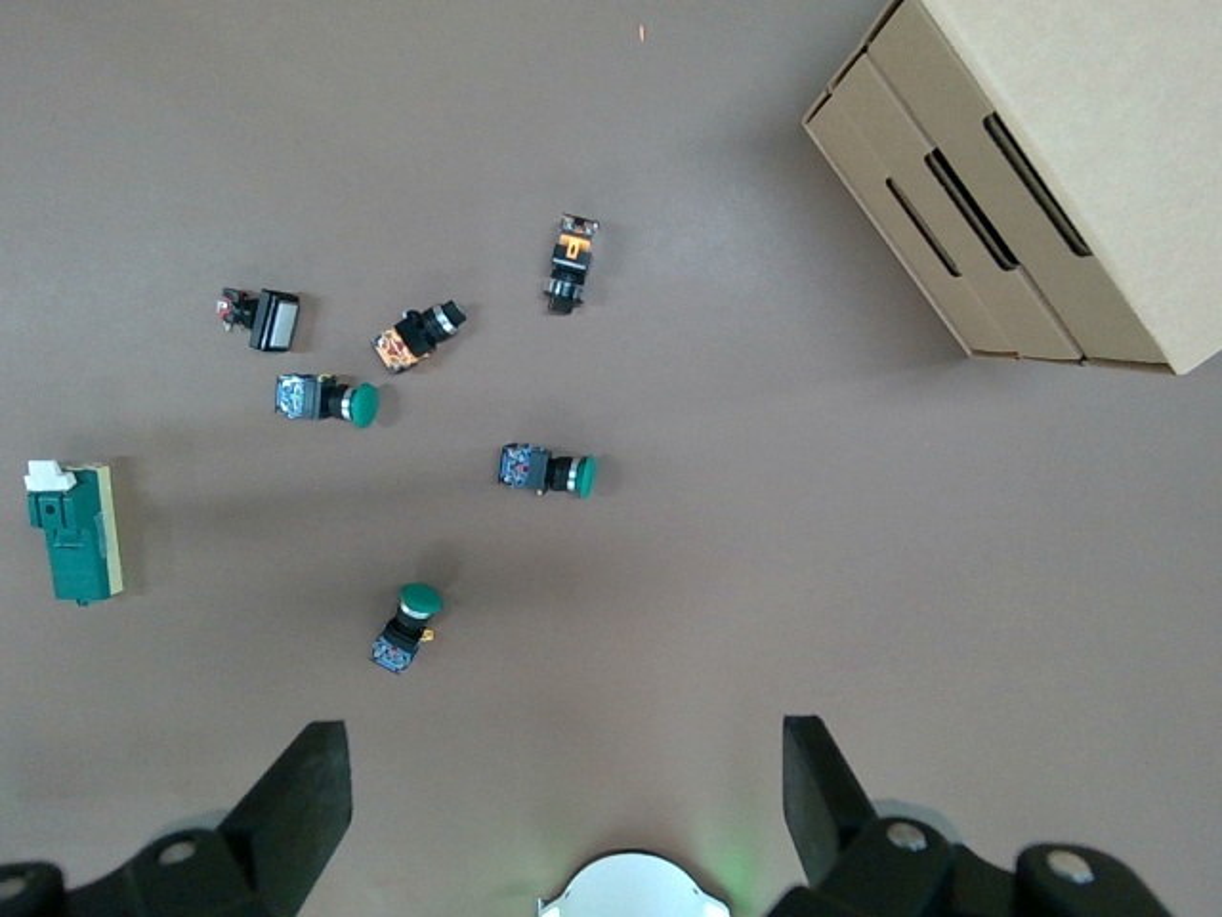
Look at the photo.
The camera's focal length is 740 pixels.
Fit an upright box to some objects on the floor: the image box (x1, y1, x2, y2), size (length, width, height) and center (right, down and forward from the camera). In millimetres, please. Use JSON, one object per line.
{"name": "small blue robot", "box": [498, 443, 598, 499], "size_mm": [81, 37, 28], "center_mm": [-54, 9, 640]}

